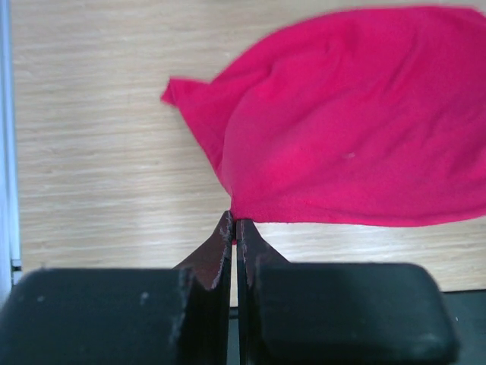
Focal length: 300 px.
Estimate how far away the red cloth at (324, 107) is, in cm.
44.1
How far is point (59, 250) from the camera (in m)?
0.445
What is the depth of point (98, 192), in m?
0.448
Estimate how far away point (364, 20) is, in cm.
43.0
